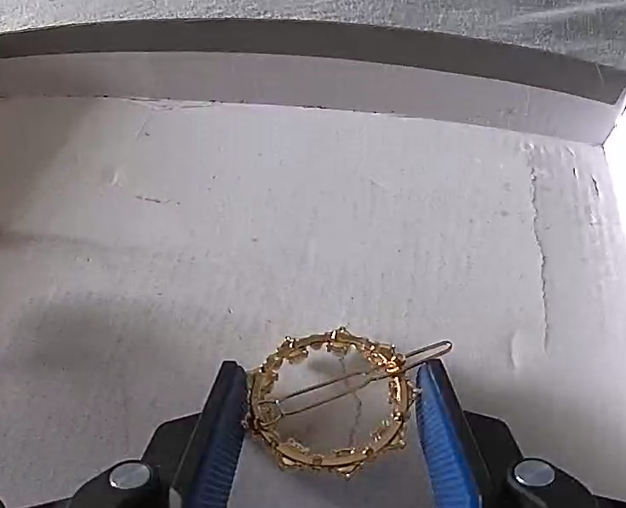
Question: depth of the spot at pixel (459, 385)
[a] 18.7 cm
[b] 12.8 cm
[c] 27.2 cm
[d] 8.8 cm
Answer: [b]

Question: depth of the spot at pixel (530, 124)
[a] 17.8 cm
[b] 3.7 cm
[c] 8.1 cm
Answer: [a]

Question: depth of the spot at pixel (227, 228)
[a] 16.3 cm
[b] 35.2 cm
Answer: [a]

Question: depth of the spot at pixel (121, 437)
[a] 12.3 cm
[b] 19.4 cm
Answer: [a]

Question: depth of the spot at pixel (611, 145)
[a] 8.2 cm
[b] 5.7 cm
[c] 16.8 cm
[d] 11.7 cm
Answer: [c]

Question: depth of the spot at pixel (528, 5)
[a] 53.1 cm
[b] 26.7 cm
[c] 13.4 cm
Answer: [b]

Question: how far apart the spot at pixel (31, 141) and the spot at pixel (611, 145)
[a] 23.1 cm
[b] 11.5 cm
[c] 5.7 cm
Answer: [a]

